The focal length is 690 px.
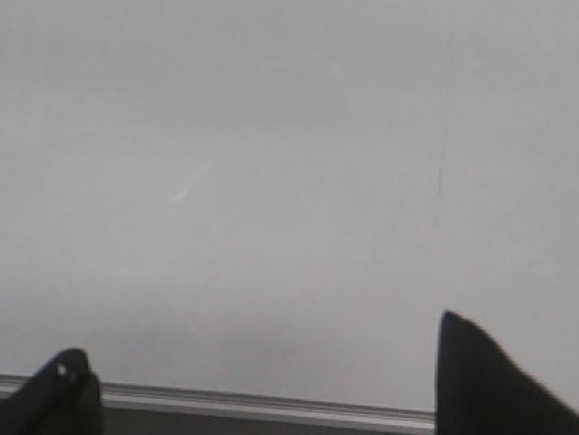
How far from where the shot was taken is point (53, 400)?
93 millimetres

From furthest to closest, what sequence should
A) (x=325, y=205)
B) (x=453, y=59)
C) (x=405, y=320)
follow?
(x=405, y=320) → (x=325, y=205) → (x=453, y=59)

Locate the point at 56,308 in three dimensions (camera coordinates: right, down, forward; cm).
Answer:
(-12.2, 4.7, 35.8)

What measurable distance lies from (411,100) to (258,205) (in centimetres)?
8.3

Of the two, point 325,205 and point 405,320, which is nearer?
point 325,205

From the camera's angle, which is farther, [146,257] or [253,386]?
[253,386]

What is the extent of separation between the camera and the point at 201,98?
0.290 m

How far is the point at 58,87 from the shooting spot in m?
0.289

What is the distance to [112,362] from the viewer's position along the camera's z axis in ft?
1.243

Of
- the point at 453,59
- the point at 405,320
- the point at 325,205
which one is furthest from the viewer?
the point at 405,320

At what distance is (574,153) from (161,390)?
9.70 inches

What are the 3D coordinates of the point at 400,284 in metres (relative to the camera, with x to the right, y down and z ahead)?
(0.054, 0.033, 0.343)

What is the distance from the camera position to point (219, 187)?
12.37 inches

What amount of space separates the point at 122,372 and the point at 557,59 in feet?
0.882

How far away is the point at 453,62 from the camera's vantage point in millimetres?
281

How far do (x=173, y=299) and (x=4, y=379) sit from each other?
0.388 ft

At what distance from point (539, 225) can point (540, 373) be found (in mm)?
96

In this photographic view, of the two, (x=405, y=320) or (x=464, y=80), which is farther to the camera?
(x=405, y=320)

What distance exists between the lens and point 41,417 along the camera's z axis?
0.088 meters

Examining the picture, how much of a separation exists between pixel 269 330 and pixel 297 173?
0.096 metres

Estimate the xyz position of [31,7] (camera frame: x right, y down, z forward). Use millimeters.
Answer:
(-102, -83, 270)

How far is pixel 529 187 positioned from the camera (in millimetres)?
312

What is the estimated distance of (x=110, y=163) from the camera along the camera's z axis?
0.309m
